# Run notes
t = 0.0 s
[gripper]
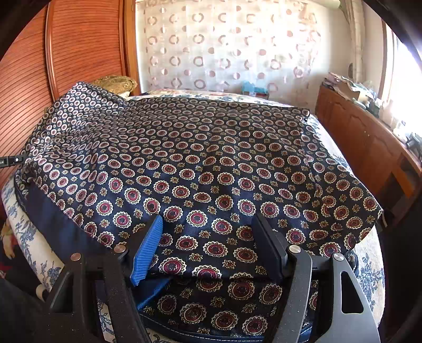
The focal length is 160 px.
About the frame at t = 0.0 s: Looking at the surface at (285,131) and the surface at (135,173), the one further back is the surface at (285,131).
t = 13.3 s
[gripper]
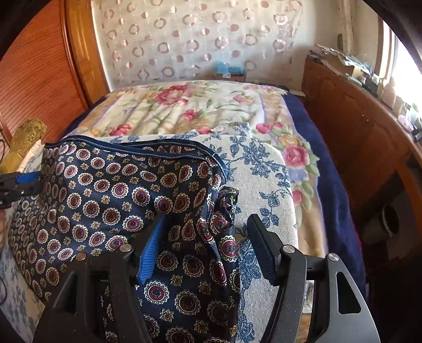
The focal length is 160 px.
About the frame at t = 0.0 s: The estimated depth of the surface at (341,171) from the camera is 128 mm.
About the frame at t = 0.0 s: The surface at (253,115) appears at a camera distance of 246 mm.
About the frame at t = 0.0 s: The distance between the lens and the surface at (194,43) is 1506 mm.
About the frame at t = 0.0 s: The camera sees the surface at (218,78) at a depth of 1782 mm.
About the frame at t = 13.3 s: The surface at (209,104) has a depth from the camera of 817 mm.
